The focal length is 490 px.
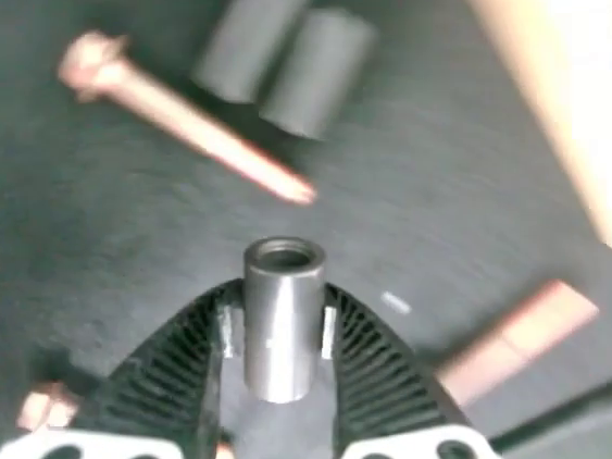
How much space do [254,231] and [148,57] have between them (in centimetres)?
6.9

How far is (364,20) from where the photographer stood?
0.499 feet

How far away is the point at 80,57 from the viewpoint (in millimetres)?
146

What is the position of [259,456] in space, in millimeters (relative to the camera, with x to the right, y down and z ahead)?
(-19, 94, 207)

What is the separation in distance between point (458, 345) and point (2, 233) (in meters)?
0.173

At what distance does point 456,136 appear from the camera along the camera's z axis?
6.41 inches

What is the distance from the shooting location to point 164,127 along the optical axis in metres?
0.169

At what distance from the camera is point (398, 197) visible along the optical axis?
0.169 meters

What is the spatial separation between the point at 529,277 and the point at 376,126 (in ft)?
0.257

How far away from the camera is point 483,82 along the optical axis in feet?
0.519

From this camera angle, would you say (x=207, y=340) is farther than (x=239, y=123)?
No

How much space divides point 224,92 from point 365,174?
0.054 m

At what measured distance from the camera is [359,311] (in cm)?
11.7

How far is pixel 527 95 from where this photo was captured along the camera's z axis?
0.161m

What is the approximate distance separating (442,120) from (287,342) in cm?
9.0

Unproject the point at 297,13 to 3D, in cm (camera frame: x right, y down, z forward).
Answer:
(-0.3, -6.7, 15.2)

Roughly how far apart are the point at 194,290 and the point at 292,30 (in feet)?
0.315

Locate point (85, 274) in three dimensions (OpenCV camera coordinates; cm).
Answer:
(-8.3, 1.7, 18.3)

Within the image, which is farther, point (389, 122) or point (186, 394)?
point (389, 122)

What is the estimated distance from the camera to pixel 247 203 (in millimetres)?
174

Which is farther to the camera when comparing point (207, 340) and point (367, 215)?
point (367, 215)
